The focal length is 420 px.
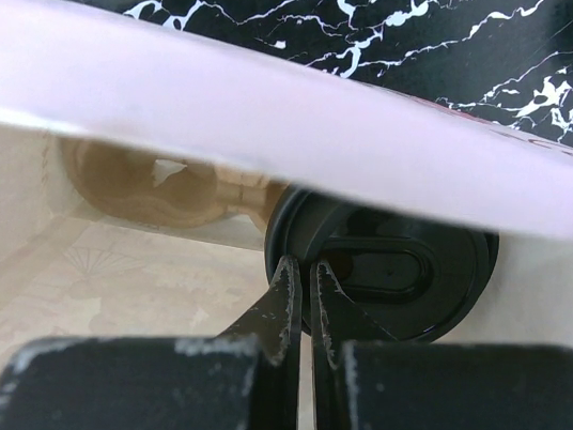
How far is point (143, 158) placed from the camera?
0.28 m

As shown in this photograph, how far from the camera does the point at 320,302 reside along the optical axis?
0.10 m

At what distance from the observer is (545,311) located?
13.1 cm

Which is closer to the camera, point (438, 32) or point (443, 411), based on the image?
point (443, 411)

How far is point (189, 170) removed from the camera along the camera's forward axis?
0.915ft

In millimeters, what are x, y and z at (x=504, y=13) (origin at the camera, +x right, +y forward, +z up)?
(142, 261, 132)

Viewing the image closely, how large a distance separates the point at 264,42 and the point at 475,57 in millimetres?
140

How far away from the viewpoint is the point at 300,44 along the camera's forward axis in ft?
0.89

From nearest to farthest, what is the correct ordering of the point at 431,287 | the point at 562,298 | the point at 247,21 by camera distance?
the point at 562,298
the point at 431,287
the point at 247,21

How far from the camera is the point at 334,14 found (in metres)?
0.26

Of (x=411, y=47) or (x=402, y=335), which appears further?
(x=411, y=47)

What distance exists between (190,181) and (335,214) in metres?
0.17

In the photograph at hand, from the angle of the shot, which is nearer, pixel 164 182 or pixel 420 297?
pixel 420 297

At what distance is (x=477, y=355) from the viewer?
0.03 meters

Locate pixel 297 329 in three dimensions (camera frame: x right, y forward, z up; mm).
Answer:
(2, 87, -24)

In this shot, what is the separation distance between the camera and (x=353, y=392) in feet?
0.11

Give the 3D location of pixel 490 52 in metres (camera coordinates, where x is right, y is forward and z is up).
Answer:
(0.136, 0.270, 0.108)

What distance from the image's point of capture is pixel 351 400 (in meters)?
0.03

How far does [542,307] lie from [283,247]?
89 millimetres

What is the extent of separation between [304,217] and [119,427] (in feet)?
0.38

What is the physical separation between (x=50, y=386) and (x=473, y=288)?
0.470 ft

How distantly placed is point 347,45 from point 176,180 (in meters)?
0.14

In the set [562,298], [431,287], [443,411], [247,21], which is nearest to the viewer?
[443,411]
